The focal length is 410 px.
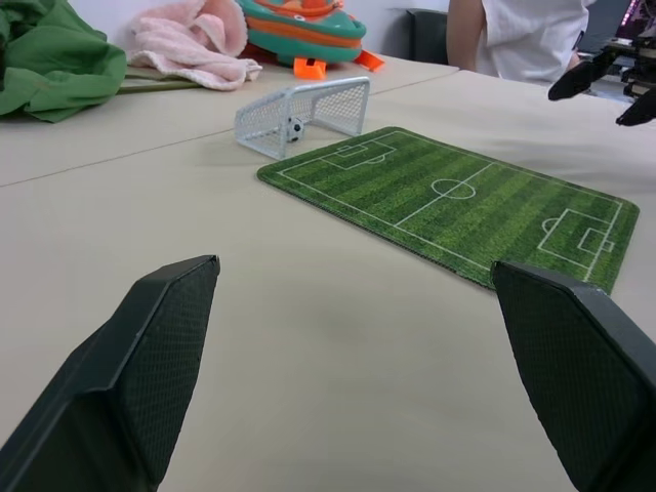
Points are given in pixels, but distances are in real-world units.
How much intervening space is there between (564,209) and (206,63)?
1.479ft

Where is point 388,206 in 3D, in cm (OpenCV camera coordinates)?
(4.1, -2.7, 27.0)

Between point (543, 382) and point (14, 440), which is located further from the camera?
point (543, 382)

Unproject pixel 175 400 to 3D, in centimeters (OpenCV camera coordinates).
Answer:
(-2.8, 2.8, 7.3)

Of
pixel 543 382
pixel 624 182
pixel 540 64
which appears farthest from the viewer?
pixel 540 64

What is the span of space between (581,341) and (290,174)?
0.251 m

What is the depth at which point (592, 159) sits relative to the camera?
0.394 m

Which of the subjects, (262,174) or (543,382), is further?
(262,174)

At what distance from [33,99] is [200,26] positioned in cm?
29.8

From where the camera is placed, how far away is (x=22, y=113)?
1.212 feet

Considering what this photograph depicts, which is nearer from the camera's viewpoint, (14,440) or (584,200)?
(14,440)

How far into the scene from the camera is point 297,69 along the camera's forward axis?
0.607 metres

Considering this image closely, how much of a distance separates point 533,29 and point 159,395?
118.0 centimetres

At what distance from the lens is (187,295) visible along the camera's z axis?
0.264ft

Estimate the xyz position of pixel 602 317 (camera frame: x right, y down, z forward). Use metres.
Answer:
(0.046, 0.012, 0.066)

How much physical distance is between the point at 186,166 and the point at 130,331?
262 mm

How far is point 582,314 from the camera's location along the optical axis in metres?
0.068

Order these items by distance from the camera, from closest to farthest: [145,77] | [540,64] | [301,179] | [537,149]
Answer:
[301,179]
[537,149]
[145,77]
[540,64]

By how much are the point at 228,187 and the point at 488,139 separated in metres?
0.282

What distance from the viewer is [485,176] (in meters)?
0.331

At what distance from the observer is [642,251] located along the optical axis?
249 mm

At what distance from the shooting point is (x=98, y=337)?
0.062m

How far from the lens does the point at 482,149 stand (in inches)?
15.40
